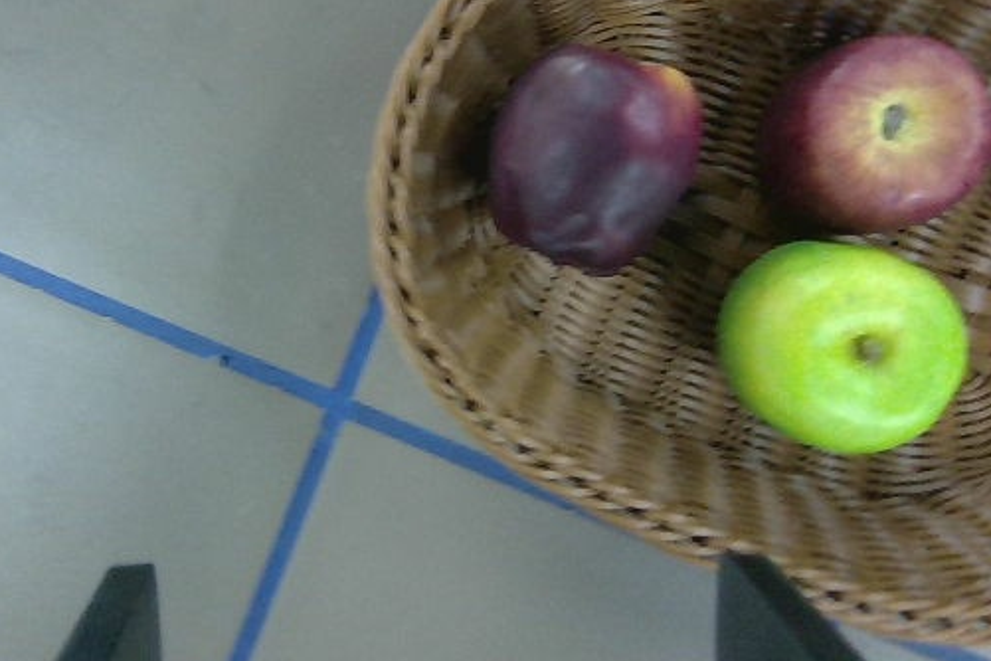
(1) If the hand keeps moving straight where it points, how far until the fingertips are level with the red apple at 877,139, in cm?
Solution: Approximately 16.5 centimeters.
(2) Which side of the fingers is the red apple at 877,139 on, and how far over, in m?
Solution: 0.163 meters right to line up with the red apple at 877,139.
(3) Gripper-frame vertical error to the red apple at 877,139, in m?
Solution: For the arm to point straight at the red apple at 877,139, its up/down shift in the tool frame is 0.078 meters up.
